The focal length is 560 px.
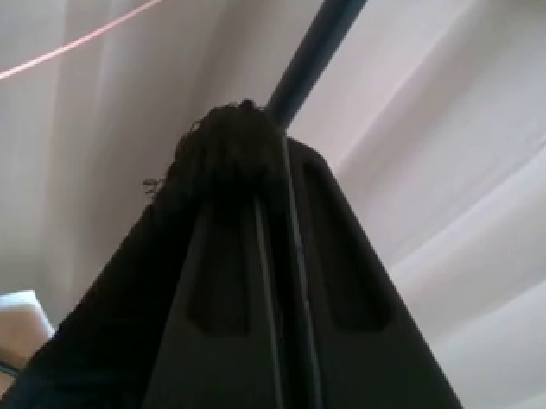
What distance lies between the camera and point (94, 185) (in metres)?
0.88

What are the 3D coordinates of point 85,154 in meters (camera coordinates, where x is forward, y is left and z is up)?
(0.826, 0.282, 0.076)

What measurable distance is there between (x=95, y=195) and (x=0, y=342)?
16.99 inches

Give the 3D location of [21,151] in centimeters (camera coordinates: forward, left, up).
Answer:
(83.7, 38.8, 8.3)

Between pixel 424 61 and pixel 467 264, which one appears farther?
pixel 467 264

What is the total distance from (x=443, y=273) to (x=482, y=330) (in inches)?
4.82

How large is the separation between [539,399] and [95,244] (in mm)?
760

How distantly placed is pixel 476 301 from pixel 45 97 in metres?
0.63

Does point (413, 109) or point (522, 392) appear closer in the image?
point (413, 109)

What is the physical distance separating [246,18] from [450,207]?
1.030 feet

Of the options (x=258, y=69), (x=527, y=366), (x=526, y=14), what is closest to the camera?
(x=526, y=14)

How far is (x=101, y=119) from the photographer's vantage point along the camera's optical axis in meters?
0.76

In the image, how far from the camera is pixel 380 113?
2.003ft

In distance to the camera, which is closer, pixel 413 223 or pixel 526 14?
pixel 526 14

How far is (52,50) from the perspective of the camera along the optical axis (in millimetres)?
672

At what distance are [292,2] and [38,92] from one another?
1.236 feet

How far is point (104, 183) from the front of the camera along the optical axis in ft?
2.85

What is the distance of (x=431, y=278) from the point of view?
75.8 cm

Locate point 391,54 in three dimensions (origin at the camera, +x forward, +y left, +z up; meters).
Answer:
(0.564, -0.117, 0.150)

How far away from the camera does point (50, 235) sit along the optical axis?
1.02m

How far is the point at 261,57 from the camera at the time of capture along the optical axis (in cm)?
62.6

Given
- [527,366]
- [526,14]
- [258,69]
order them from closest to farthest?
[526,14], [258,69], [527,366]

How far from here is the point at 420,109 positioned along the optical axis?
59.1 cm
